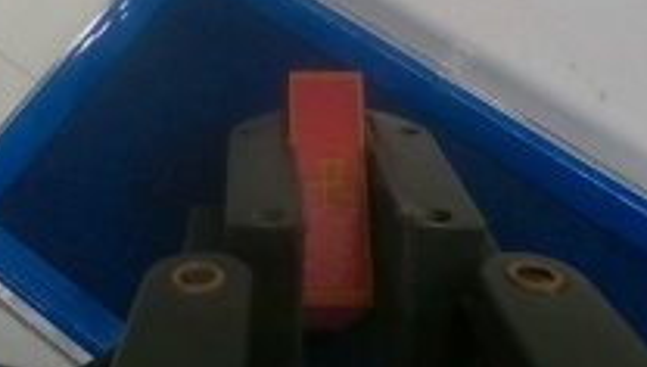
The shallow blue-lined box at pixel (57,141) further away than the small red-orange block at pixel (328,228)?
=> Yes
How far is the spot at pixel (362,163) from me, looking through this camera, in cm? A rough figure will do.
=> Roughly 10 centimeters from the viewpoint.
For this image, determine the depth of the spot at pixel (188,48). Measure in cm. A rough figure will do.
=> Maybe 14 centimeters.
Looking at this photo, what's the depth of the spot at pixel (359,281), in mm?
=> The depth is 90 millimeters.
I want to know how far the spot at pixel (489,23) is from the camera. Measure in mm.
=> It's roughly 160 millimeters from the lens.
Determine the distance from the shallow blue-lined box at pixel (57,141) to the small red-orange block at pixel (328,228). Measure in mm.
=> 67 millimeters or so.
